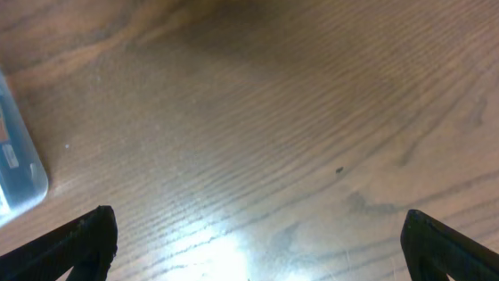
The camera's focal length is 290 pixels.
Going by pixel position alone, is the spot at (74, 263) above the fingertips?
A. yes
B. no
B
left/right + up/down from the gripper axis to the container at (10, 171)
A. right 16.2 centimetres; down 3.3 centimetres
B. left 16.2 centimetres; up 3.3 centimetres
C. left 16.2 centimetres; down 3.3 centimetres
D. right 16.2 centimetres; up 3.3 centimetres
C
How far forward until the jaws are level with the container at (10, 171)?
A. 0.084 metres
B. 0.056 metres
A
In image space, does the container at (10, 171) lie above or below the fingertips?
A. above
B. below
A
